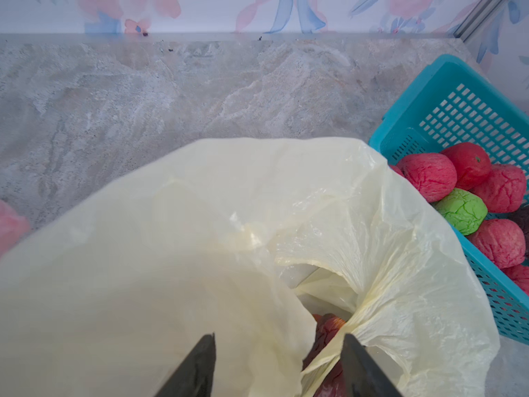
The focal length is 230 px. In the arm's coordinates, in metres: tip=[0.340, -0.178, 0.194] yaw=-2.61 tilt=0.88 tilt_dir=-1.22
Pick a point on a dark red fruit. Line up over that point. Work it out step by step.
Dark red fruit: pixel (326, 330)
Spot straight below the gripper: (244, 324)
Gap right in the image ~ 0.081 m
Gap up in the image ~ -0.005 m
Image right, in the arm's axes = (cos(yaw), sin(yaw)) = (cos(-2.61), sin(-2.61)) = (-0.862, -0.507)
Image up, in the arm's axes = (-sin(yaw), cos(yaw)) = (0.507, -0.862)
Move = gap right * image right + gap up * image up = 0.081 * (-0.862, -0.507) + (-0.005) * (0.507, -0.862) = (-0.072, -0.037) m
New position = tip + move = (0.340, -0.178) + (-0.072, -0.037) = (0.268, -0.215) m
Distance to move = sqrt((-0.072)**2 + (-0.037)**2) = 0.081 m
Lined up before the move (within 0.02 m)? 0.081 >= 0.02, so no
